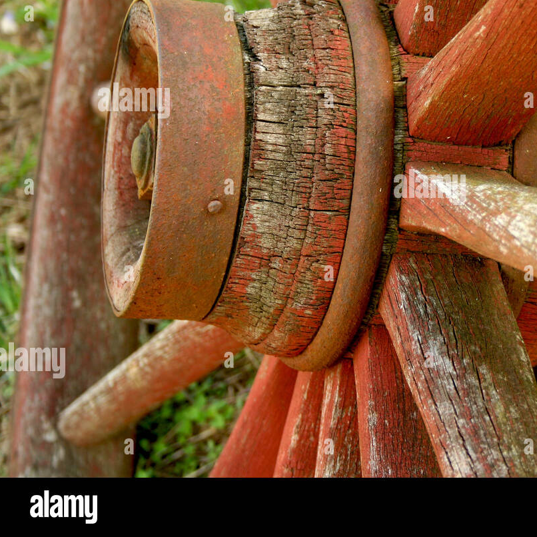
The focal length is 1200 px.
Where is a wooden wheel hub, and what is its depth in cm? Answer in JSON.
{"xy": [258, 176], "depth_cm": 75.2}
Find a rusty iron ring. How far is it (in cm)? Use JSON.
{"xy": [365, 172], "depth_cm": 75.2}
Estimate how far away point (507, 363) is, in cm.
72.7
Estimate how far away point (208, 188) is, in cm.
73.9
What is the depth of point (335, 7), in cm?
80.9
